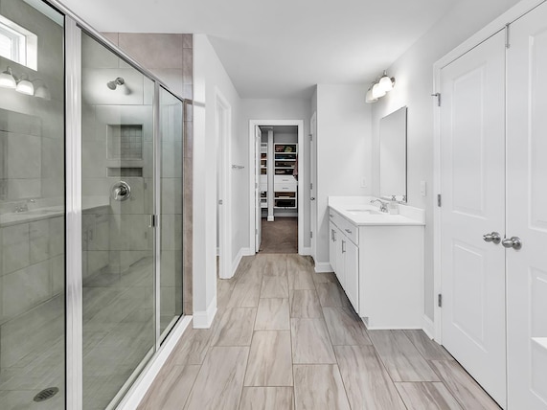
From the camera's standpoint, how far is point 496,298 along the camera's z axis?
1.93 meters

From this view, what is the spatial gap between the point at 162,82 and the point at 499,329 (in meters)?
2.61

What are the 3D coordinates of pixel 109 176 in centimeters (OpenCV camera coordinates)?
(-84, -14, 185)

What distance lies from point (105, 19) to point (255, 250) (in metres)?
3.74

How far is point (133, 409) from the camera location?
1890 mm

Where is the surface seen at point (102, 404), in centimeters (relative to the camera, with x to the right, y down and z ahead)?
(-82, 96, 174)

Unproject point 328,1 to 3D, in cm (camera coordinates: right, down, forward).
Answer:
(37, -137, 240)

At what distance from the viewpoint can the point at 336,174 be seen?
4.57 m

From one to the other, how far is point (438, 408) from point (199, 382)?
135 centimetres

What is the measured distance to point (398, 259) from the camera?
289cm

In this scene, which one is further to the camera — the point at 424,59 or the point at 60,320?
the point at 424,59

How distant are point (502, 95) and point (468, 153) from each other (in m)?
0.42

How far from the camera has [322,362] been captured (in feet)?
7.77

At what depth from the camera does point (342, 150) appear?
4544mm

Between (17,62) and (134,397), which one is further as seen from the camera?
(134,397)

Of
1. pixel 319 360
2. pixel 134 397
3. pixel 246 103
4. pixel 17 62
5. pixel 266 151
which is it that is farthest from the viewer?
pixel 266 151

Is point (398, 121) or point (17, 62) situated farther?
point (398, 121)

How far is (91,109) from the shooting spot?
64.4 inches

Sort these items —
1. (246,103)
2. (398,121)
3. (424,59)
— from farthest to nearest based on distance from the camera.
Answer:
(246,103)
(398,121)
(424,59)

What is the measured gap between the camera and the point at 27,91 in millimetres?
1238

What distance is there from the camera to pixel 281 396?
202 centimetres

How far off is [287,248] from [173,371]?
3.89 meters

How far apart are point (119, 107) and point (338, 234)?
2582 millimetres
